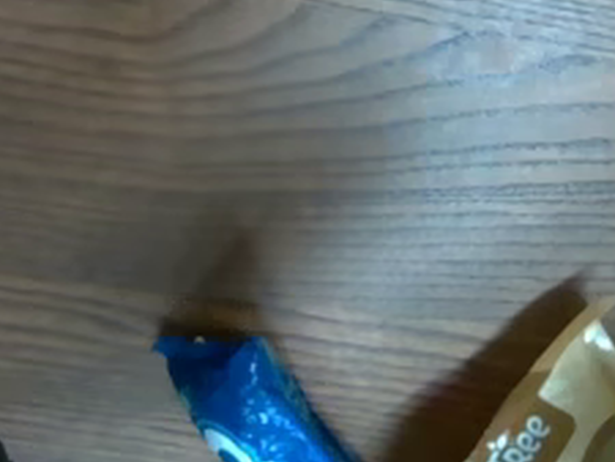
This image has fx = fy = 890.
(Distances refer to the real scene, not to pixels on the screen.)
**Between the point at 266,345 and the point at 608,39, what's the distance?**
In the real scene, the point at 266,345 and the point at 608,39 are separated by 18.4 cm, point to point.

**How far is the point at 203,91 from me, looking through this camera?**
The distance from the camera to the point at 203,91 comes out to 35.7 cm.

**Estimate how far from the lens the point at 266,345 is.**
The depth at the point at 266,345 is 34.0 cm.

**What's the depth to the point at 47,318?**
The range from the camera to the point at 47,318 is 37.5 cm.

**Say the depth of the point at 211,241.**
The image puts the point at 211,241 at a depth of 36.8 cm.

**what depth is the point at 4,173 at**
The z-distance from the camera to the point at 4,173 is 36.5 cm.

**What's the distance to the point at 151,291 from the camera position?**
In this image, the depth of the point at 151,291 is roughly 37.2 cm.

